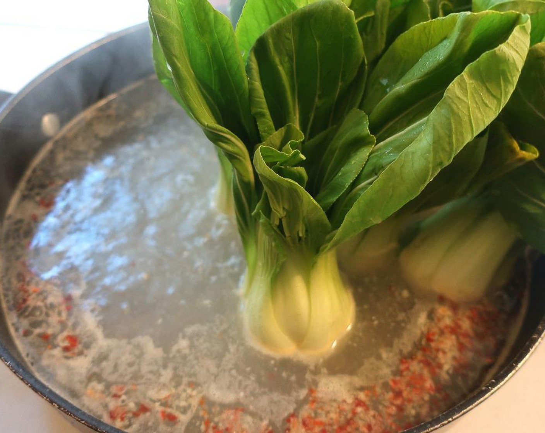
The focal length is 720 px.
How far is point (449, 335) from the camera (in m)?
0.372
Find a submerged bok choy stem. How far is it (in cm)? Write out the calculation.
Pixel: (296, 300)
Edge pixels: (256, 239), (336, 342)
Apparent size = sqrt((336 - 256)**2 + (342 - 239)**2) = 130 px
Actual size ~ 6.3 cm
Distance = focal length * actual size / apparent size = 720 * 6.3 / 130 = 34.9 cm
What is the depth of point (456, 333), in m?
0.373
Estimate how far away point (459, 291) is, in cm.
38.3
